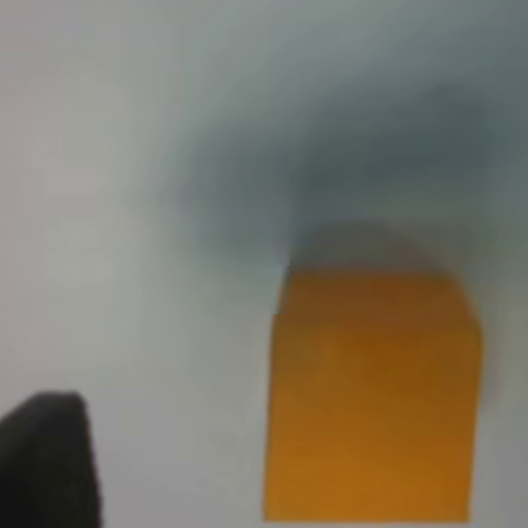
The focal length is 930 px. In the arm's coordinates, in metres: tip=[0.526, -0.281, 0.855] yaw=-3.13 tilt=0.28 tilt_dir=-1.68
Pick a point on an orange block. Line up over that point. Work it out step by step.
Orange block: pixel (373, 389)
Spot straight below the gripper: (386, 326)
Error right in the picture ≈ -0.003 m
Error up in the picture ≈ -0.012 m
Picture right, in the arm's axes = (cos(yaw), sin(yaw)) = (cos(-3.13), sin(-3.13)) = (-1.000, -0.012)
Picture up, in the arm's axes = (-sin(yaw), cos(yaw)) = (0.012, -1.000)
Move = error right · picture right + error up · picture up = -0.003 · (-1.000, -0.012) + (-0.012) · (0.012, -1.000) = (0.003, 0.012) m
Goal = tip + move = (0.526, -0.281) + (0.003, 0.012) = (0.529, -0.269) m
Length of the move = √(0.003² + 0.012²) = 0.012 m
Lined up to begin with (within 0.02 m)? 0.012 < 0.02, so yes
